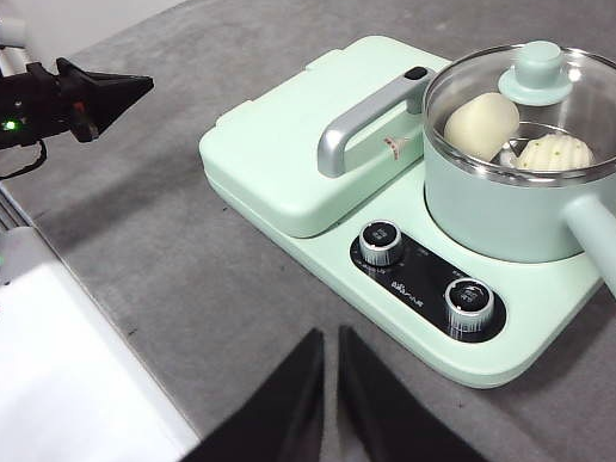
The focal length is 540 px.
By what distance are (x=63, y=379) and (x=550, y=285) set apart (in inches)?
15.56

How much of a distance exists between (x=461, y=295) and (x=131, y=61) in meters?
0.653

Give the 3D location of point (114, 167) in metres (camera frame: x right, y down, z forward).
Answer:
(-0.230, -0.075, 0.649)

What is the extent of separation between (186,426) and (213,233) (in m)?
0.197

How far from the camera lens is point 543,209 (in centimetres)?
35.6

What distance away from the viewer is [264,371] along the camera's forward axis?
1.431 ft

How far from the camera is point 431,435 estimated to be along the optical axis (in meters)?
0.078

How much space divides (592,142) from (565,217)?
7.5 cm

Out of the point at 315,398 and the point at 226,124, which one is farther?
the point at 226,124

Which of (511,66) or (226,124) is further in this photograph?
(226,124)

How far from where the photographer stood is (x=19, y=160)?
68.9cm

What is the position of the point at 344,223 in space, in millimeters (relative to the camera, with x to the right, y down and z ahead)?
(31, -6, 455)

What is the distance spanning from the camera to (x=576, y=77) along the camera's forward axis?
396 millimetres

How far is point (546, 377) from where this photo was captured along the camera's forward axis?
0.396m

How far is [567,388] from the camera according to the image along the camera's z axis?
0.388m

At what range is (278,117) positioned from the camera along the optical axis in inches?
20.30

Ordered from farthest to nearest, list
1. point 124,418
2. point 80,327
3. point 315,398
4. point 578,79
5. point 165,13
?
1. point 165,13
2. point 80,327
3. point 124,418
4. point 578,79
5. point 315,398

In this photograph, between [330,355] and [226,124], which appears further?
[226,124]

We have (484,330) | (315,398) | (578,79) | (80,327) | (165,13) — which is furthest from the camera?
(165,13)

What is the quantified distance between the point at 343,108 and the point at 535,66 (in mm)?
194

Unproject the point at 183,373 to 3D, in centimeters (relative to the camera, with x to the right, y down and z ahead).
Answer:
(-10.2, 11.6, 44.8)

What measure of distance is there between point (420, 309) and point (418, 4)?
0.586 m

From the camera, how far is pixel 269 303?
480 millimetres
